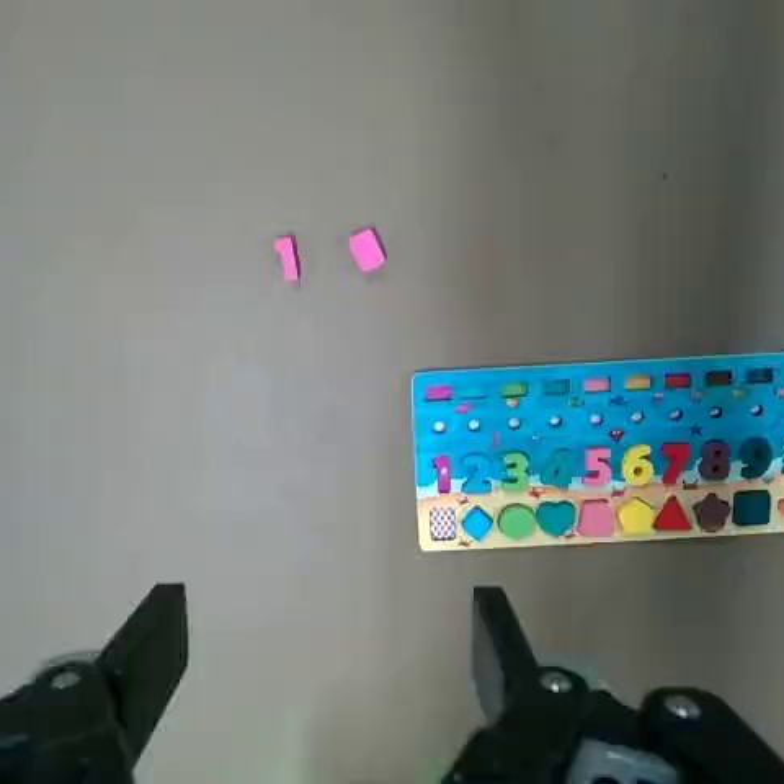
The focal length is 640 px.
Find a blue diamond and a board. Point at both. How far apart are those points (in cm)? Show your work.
Blue diamond: at (477, 523), depth ≈ 61.7 cm
Board: at (694, 448), depth ≈ 59.8 cm
Offset across the image ≈ 21.7 cm
Depth offset = 61.7 − 59.8 = 1.9 cm
Distance = √(offset across the image² + depth offset²) = √(21.7² + 1.9²) = 21.8 cm
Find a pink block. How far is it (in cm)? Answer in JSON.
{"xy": [365, 244], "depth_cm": 55.8}
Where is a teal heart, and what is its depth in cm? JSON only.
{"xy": [556, 515], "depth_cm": 61.4}
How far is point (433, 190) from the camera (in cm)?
55.6
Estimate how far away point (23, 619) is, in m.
0.654
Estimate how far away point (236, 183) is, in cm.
55.8
